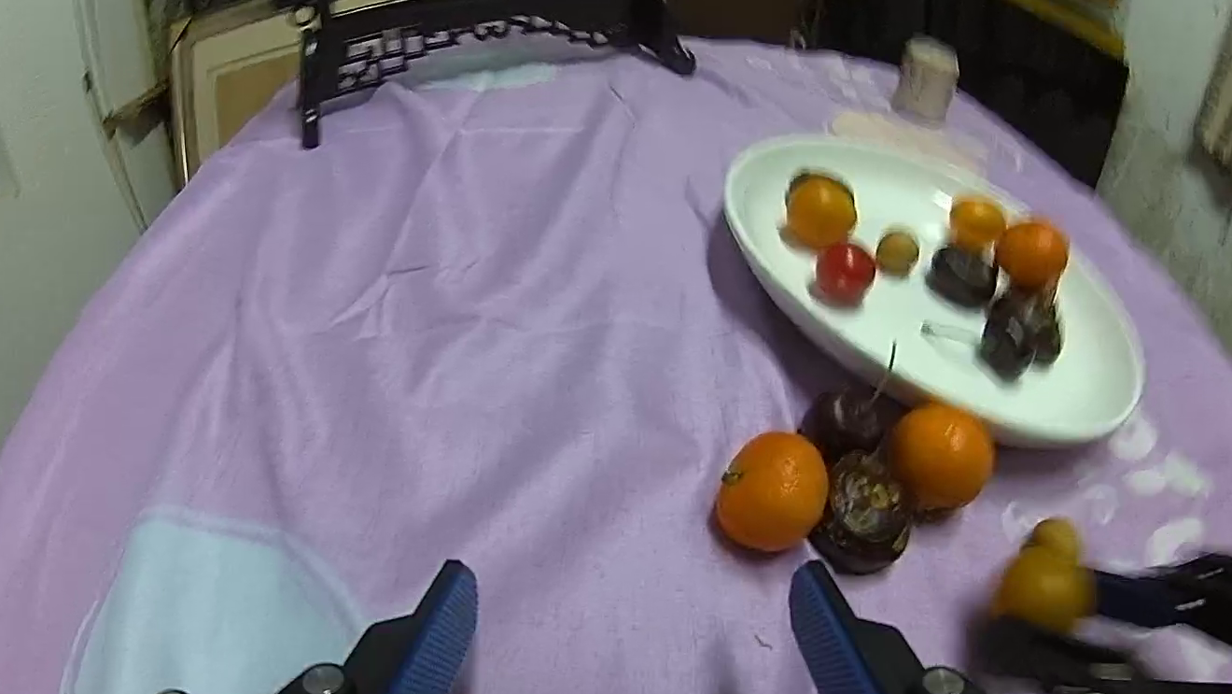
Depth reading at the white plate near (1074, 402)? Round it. 9 in.
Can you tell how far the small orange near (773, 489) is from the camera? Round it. 6 in.
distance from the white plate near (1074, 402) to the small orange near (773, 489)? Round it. 8 in.
